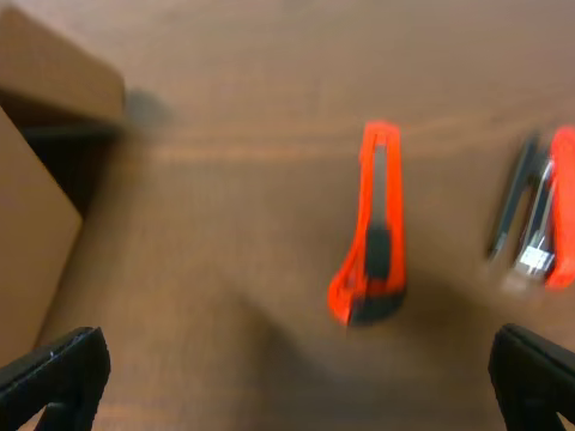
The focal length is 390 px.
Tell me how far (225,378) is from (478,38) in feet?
1.198

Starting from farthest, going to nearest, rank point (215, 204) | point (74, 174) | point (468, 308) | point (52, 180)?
1. point (74, 174)
2. point (215, 204)
3. point (52, 180)
4. point (468, 308)

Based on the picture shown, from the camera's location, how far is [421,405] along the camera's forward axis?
6.56 inches

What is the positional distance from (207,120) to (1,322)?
0.626 ft

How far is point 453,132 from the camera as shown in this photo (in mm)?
277

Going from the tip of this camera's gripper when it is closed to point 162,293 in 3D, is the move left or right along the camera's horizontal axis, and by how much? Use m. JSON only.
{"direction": "left", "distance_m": 0.068}

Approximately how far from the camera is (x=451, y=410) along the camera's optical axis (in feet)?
0.540

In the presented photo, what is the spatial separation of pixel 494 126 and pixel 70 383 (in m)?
0.296

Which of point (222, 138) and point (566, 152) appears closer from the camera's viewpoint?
point (566, 152)

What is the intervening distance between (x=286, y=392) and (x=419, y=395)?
2.30 inches

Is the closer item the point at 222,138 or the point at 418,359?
the point at 418,359

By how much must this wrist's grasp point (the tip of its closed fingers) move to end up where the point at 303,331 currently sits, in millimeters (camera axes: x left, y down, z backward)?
(-7, 22, -96)

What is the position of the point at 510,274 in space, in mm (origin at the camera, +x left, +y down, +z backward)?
(-118, 31, -203)

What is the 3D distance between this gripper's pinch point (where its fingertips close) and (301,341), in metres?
0.097

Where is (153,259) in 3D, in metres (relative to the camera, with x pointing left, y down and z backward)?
(0.077, 0.025, -0.225)

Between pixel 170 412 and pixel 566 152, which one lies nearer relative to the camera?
pixel 170 412

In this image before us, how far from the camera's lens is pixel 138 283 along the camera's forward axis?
0.215 m

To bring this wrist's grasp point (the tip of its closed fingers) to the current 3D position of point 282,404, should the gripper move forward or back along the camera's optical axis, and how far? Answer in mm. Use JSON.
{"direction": "forward", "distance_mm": 76}

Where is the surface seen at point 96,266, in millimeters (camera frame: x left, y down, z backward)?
(110, 29, -224)

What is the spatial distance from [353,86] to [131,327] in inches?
9.67

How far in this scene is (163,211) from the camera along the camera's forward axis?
24.7 centimetres

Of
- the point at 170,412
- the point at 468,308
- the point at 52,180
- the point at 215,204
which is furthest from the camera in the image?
the point at 215,204

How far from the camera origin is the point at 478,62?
33.3 centimetres

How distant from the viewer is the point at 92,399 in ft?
0.287

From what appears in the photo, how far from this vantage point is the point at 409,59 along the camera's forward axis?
13.52 inches

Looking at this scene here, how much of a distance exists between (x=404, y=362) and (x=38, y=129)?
0.276 meters

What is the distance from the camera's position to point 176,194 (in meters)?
0.256
